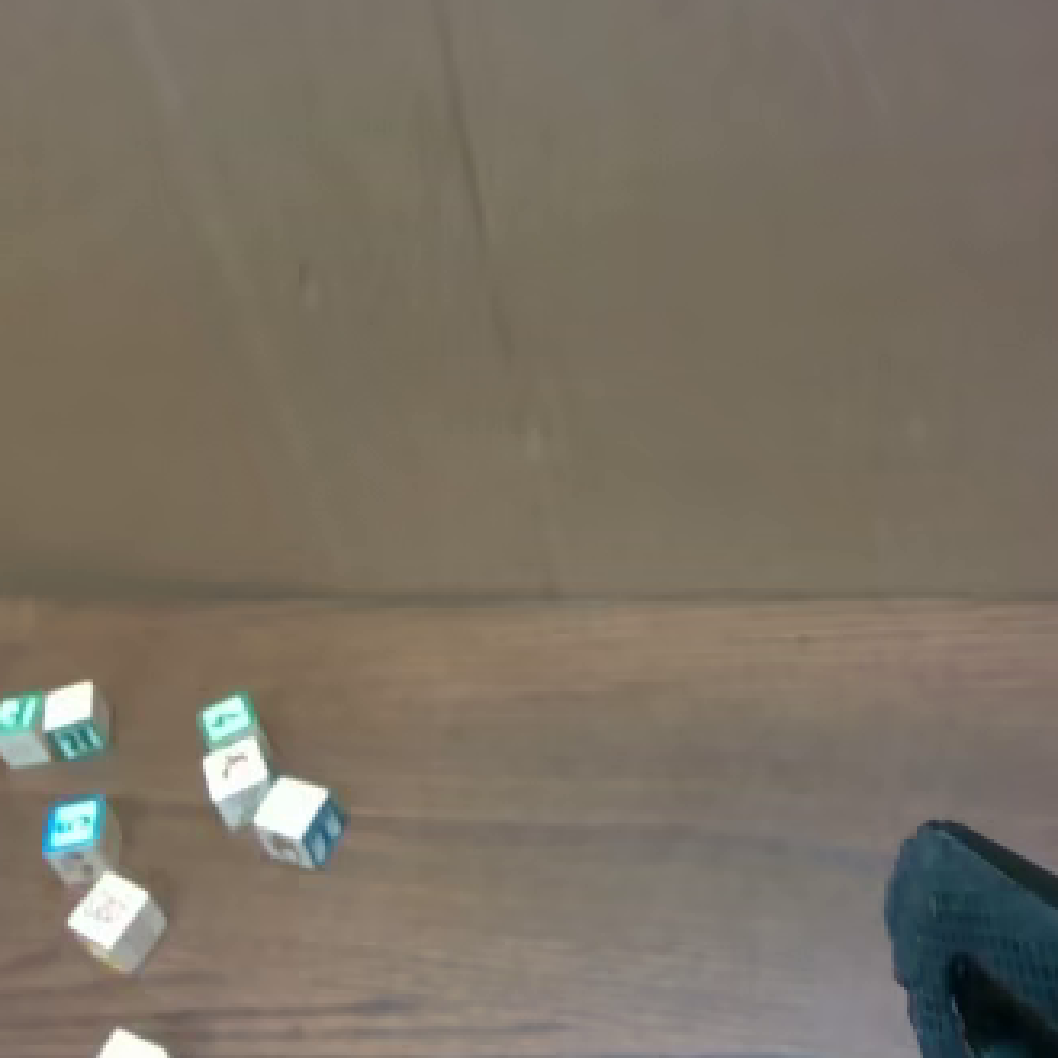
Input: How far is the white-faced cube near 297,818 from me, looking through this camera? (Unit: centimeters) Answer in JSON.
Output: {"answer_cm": 51.7}
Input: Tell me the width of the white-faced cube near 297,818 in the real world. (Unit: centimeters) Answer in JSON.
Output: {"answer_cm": 4.4}
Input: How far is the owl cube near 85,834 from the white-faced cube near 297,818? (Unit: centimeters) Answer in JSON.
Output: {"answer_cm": 11.6}
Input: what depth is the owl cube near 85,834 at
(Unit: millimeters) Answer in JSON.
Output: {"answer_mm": 540}
